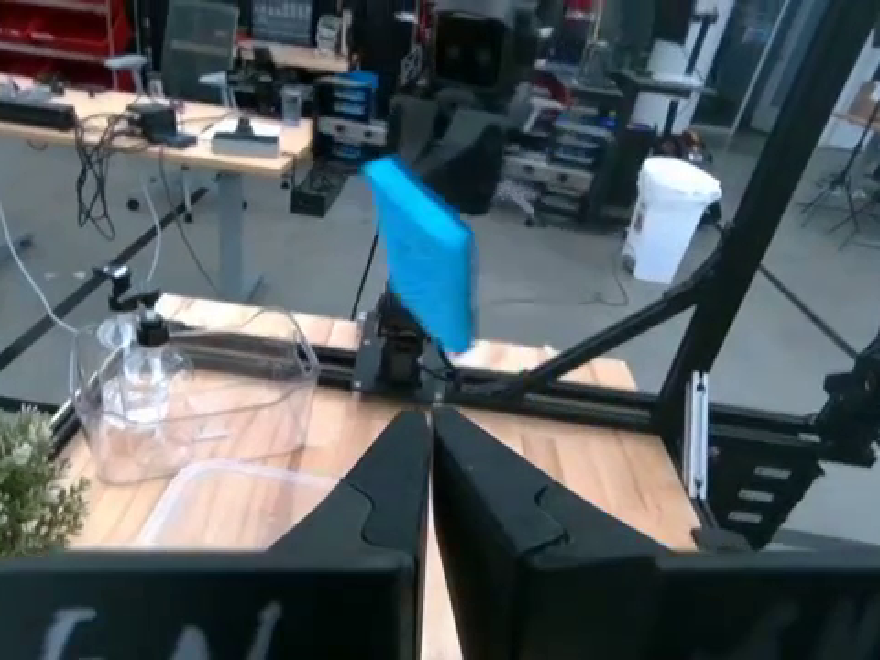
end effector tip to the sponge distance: 16.1 centimeters.
